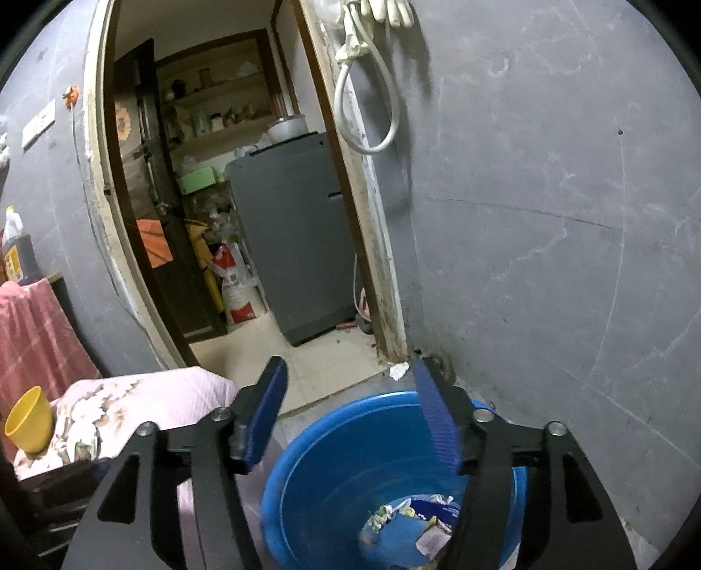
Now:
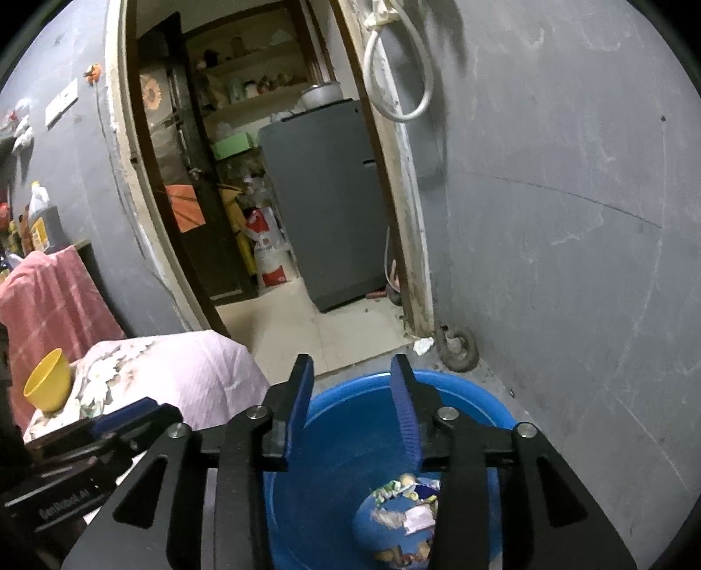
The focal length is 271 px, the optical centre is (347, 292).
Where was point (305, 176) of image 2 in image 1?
[272, 211]
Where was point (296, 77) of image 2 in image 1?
[260, 110]
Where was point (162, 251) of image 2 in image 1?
[135, 287]
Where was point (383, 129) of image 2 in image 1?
[350, 161]
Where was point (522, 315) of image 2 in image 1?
[495, 330]
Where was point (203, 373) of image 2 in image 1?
[196, 409]
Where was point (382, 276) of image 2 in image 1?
[351, 307]
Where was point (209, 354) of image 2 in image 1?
[200, 390]
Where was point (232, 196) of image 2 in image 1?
[199, 232]
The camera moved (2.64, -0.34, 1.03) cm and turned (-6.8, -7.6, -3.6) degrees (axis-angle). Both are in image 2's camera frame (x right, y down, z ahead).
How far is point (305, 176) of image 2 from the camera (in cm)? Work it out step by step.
Match in image 1: (272, 211)
Lens distortion: too large to triangulate
Depth by eye ~ 94.0 cm
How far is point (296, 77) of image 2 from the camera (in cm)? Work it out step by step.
Match in image 1: (260, 110)
Lens distortion: too large to triangulate
Depth by eye ~ 139.7 cm
